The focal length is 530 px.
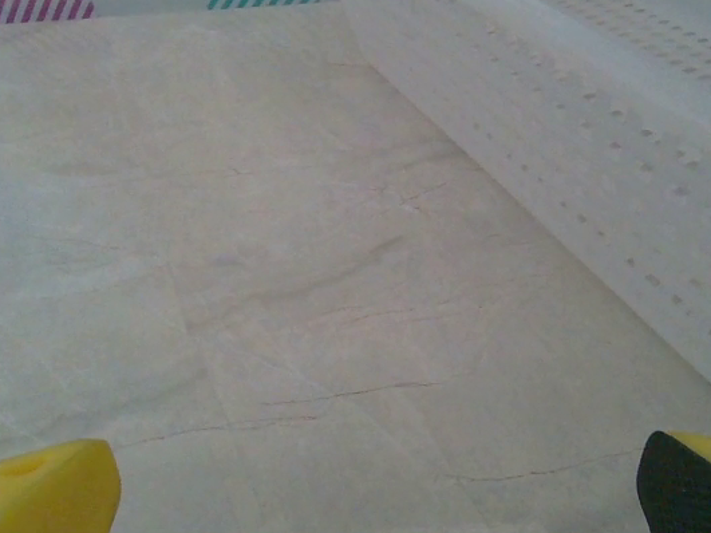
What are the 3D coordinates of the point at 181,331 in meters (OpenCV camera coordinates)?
(-0.067, 0.025, 0.205)

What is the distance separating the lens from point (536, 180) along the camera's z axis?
19.9 centimetres

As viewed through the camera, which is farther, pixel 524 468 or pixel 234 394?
pixel 234 394

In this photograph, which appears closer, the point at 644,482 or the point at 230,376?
the point at 644,482

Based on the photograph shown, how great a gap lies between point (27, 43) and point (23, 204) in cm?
19.1

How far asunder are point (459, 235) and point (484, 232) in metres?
0.01

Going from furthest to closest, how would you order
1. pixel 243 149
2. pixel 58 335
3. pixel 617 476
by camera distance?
pixel 243 149 → pixel 58 335 → pixel 617 476

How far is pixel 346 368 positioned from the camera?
0.19 m

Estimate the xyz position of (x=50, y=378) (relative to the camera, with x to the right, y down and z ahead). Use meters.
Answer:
(-0.113, 0.041, 0.197)

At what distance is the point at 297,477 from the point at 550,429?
0.08 metres

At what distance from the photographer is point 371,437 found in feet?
0.56

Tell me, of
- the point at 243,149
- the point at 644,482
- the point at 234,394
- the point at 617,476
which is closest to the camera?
the point at 644,482

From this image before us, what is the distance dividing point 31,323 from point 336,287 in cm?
12.4

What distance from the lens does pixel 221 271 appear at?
224 millimetres

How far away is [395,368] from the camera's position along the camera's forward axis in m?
0.19

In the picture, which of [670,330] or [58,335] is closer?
[670,330]

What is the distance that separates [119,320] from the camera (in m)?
0.21

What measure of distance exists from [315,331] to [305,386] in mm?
23

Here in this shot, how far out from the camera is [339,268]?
0.722 feet

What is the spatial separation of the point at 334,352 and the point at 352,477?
46mm

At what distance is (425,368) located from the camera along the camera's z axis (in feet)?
0.61

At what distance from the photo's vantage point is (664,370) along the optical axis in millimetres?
177

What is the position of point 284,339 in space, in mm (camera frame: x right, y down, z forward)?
(-27, 27, 199)
